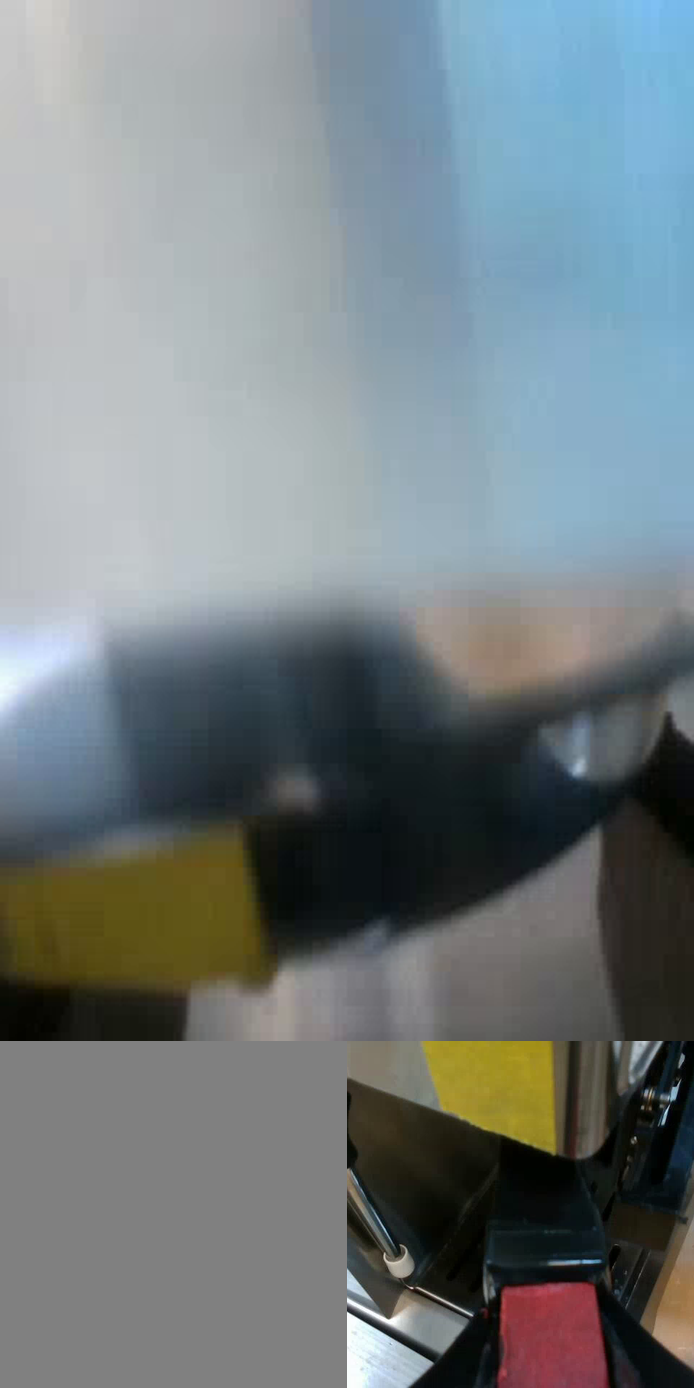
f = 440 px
What's the as-the-crow-flies distance from the steam wand @ (369, 1221) to the handle @ (544, 1232)? (in centimetres) No need to be exact. Spell it out.
Answer:
Thirteen centimetres.
Camera-to-machine @ (437, 1178) range? (in centimetres) No need to be exact. Spell it out.
Answer:
Twenty-four centimetres.
How much distance separates the camera from the steam wand @ (369, 1221)? (in centimetres) No need to be exact. Spell it out.
Answer:
Twenty centimetres.
The spot at (355, 1371) is less than 40 centimetres from camera, true?
Answer:
Yes.
How far into the scene is the handle @ (544, 1232), counting from the camera? (in centimetres) No need to be exact. Spell it out.
Answer:
Nine centimetres.
how much further is the spot at (352, 1260) than the spot at (619, 1362) from the cam
(in centimetres) No need to be exact. Spell it out.
Answer:
Thirteen centimetres.
How far is the spot at (353, 1310) to the spot at (355, 1371)? (in centimetres) No need to be exact. Spell it out.
Answer:
Four centimetres.
Checking: how far is the spot at (382, 1357) from my camera right now? (in centimetres) No need to be exact. Spell it out.
Answer:
Twenty-four centimetres.
